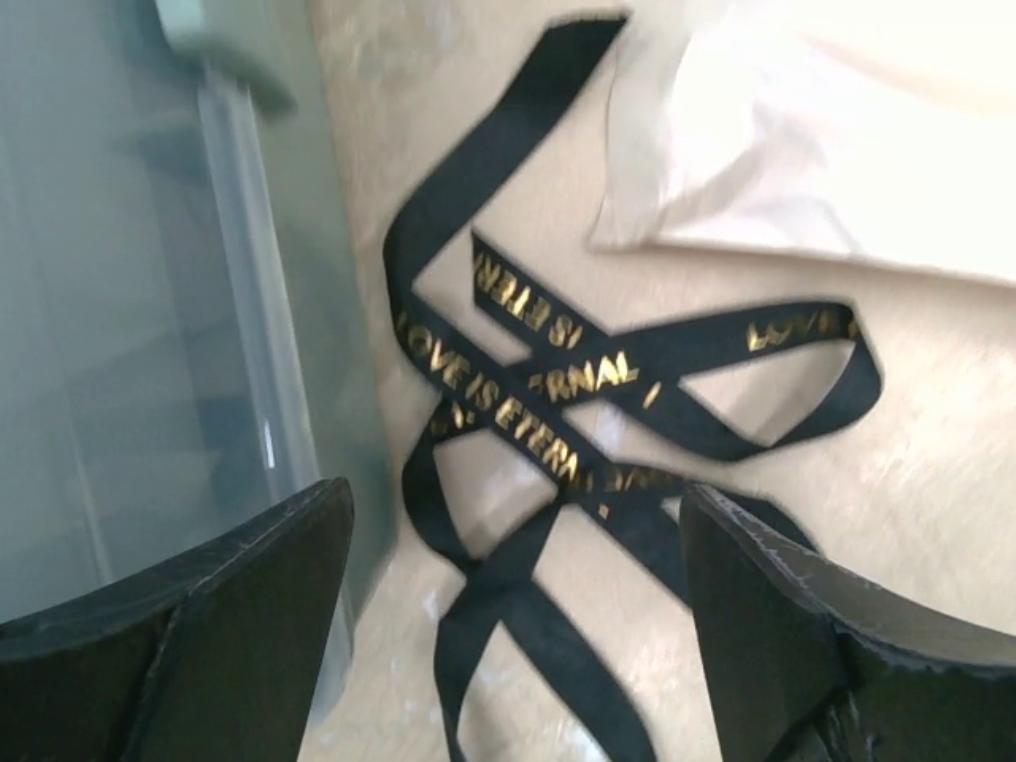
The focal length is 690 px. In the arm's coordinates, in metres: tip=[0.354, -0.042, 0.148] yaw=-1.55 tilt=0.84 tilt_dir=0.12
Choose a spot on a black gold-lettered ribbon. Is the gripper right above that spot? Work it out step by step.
Black gold-lettered ribbon: at (588, 364)
Spot straight below the gripper: (563, 441)
Error right in the picture: about 0.010 m
Error up in the picture: about 0.032 m
Picture right, in the arm's axes = (cos(yaw), sin(yaw)) = (cos(-1.55), sin(-1.55)) = (0.021, -1.000)
Picture up, in the arm's axes = (-sin(yaw), cos(yaw)) = (1.000, 0.021)
Move = error right * picture right + error up * picture up = 0.010 * (0.021, -1.000) + 0.032 * (1.000, 0.021) = (0.032, -0.009) m
Target = tip + move = (0.354, -0.042) + (0.032, -0.009) = (0.386, -0.051) m
Distance to move = sqrt(0.032^2 + (-0.009)^2) = 0.033 m
Lined up (within 0.02 m)? 0.033 >= 0.02, so no
